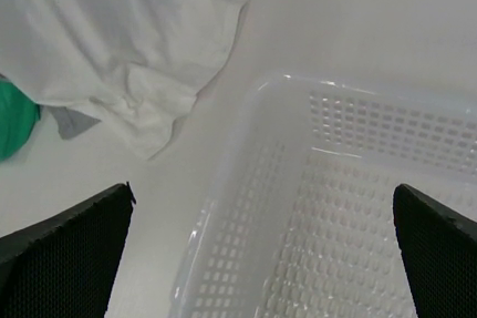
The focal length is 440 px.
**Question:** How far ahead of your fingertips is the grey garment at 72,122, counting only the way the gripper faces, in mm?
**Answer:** 258 mm

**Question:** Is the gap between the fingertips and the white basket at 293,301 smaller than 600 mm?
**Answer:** Yes

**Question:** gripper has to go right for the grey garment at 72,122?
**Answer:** No

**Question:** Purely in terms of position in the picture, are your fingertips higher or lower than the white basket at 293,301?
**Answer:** Higher

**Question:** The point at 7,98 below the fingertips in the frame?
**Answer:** No

